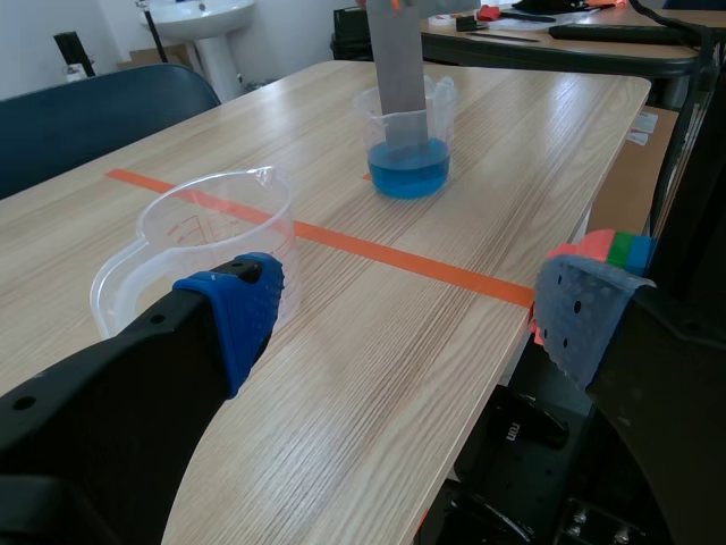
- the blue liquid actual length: 73 mm.
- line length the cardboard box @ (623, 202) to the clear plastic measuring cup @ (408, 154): 606 mm.
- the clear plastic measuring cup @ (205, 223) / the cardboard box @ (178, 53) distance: 2570 mm.
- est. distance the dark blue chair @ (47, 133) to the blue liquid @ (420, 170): 573 mm.
